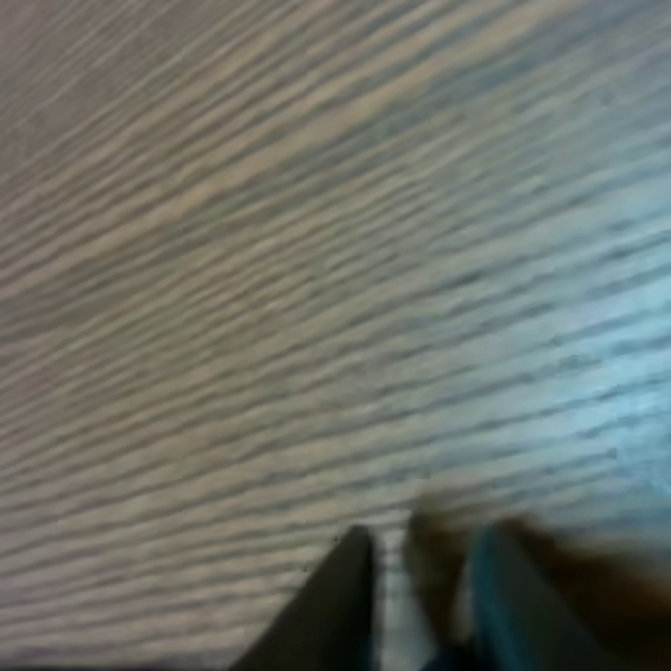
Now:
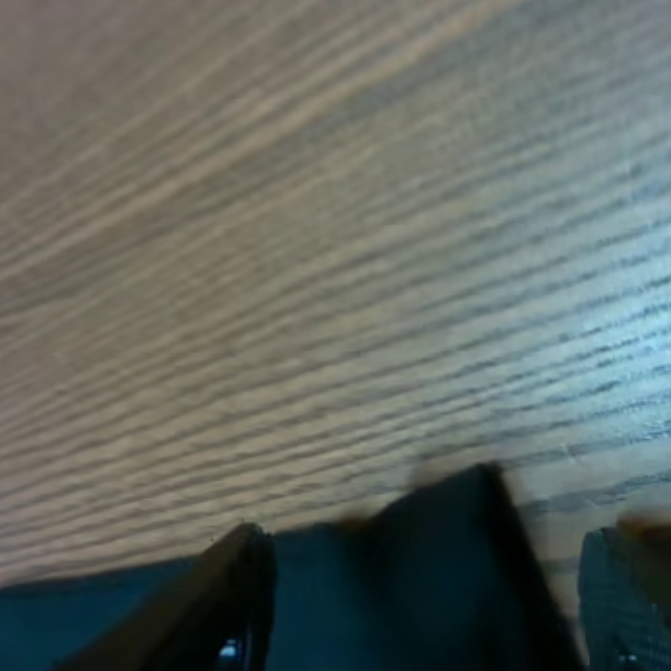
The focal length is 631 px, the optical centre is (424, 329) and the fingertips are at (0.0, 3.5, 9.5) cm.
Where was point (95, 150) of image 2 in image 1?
[109, 149]
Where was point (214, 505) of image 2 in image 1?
[258, 584]
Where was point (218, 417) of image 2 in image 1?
[261, 476]
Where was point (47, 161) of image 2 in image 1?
[50, 164]
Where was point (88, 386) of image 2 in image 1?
[95, 432]
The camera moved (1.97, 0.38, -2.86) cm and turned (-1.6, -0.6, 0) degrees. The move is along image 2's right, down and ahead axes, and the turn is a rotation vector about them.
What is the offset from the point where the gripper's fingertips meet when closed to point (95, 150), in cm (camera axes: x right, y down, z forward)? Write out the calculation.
Match in image 1: (109, 149)
Lens distortion: small
Corrected for the turn = (109, 149) rotated by (1.6, 0.6, 0) degrees = (115, 131)
Disparity in x = 115 - 95 = 20 px
Pixels from centre = 115 - 424 = -309 px
Depth = (focal length * move right - pixels from centre * move ahead) / disparity = (631 * 1.97 - (-309) * (-2.86)) / 20 = (1243.07 - 883.74) / 20 = 359.33 / 20 = 18.0 cm
Right of the camera = (x - centre x) * depth / focal length = (95 - 424) * 18.0 / 631 = -9.4 cm
Down from the camera = (y - centre y) * depth / focal length = (150 - 329) * 18.0 / 631 = -5.1 cm
From the fingertips = (right, down, depth) - fingertips = (-9.4, -5.1, 18.0) - (0.0, 3.5, 9.5) = (-9.4, -8.6, 8.5) cm
Between the fingers? no
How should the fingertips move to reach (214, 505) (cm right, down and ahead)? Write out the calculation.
Match in image 1: (258, 584)
Lens distortion: small
Corrected for the turn = (258, 584) rotated by (1.6, 0.6, 0) degrees = (267, 563)
Disparity in y = 563 - 505 = 58 px
Pixels from centre = 563 - 329 = 234 px
Depth = (focal length * move down - pixels from centre * move ahead) / disparity = (631 * 0.38 - 234 * (-2.86)) / 58 = (239.78 - (-669.24)) / 58 = 909.02 / 58 = 15.7 cm
Right of the camera = (x - centre x) * depth / focal length = (214 - 424) * 15.7 / 631 = -5.2 cm
Down from the camera = (y - centre y) * depth / focal length = (505 - 329) * 15.7 / 631 = 4.4 cm
From the fingertips = (right, down, depth) - fingertips = (-5.2, 4.4, 15.7) - (0.0, 3.5, 9.5) = (-5.2, 0.9, 6.2) cm
Between the fingers? no
